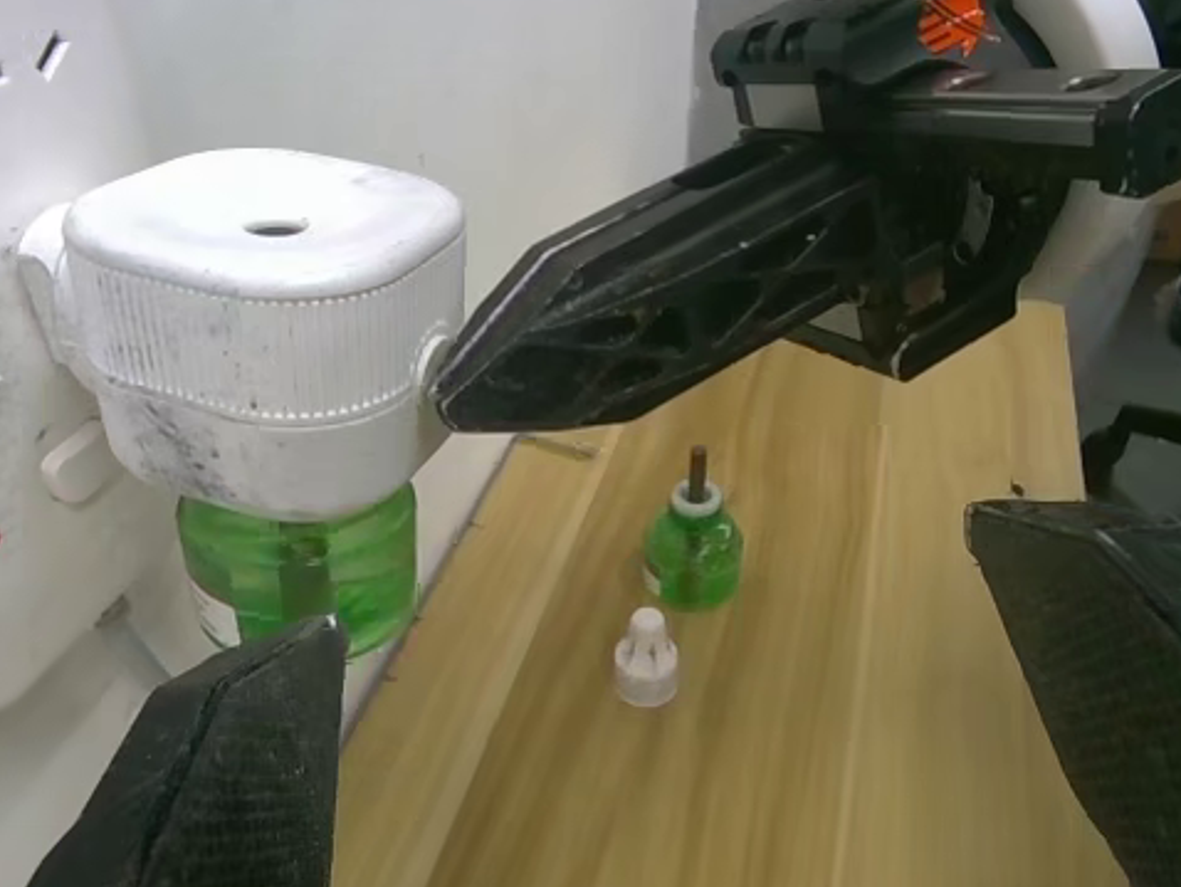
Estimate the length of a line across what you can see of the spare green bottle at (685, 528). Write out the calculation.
True size ≈ 4.0 cm
Edges: (646, 528), (739, 528)
Size in the image = 739 - 646 = 93 px
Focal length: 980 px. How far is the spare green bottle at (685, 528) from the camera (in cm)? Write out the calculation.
Distance from the camera = focal length × true size / size in the image = 980 × 4.0 / 93 = 42.2 cm
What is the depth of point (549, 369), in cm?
13.8
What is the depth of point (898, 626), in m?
0.425
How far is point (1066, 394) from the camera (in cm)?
60.3
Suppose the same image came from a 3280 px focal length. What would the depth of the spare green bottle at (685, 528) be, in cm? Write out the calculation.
Distance from the camera = focal length × true size / size in the image = 3280 × 4.0 / 93 = 141.1 cm
